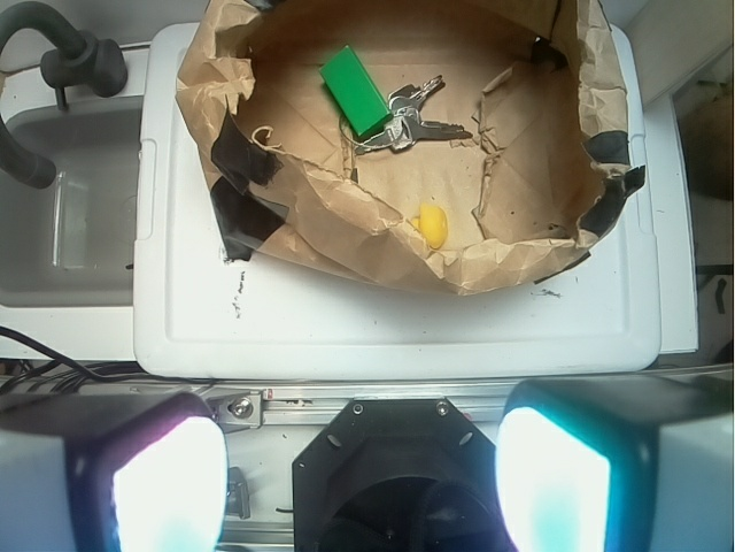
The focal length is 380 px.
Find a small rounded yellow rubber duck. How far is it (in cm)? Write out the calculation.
Pixel: (430, 223)
Edge pixels: (420, 208), (445, 239)
Apparent size = √((445 − 420)² + (239 − 208)²) = 40 px
Actual size ≈ 3.0 cm
Distance = focal length × actual size / apparent size = 380 × 3.0 / 40 = 28.5 cm
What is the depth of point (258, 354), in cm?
29.4
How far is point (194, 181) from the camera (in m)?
0.309
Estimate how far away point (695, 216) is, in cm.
28.8
